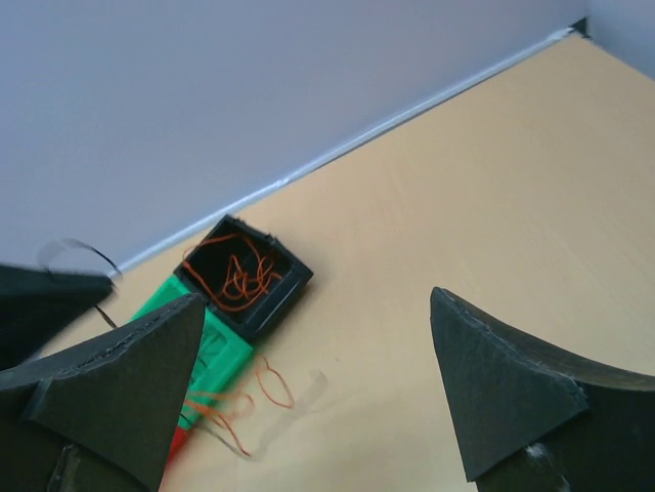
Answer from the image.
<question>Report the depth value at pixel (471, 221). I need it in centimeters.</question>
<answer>approximately 47.6 cm</answer>
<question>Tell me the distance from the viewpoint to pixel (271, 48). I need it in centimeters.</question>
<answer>approximately 59.8 cm</answer>
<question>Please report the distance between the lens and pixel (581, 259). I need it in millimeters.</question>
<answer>approximately 383 mm</answer>
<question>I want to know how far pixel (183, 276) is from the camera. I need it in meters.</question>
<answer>approximately 0.573 m</answer>
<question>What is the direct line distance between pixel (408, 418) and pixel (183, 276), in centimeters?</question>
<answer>approximately 36.3 cm</answer>
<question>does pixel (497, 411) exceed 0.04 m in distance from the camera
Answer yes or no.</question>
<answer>yes</answer>
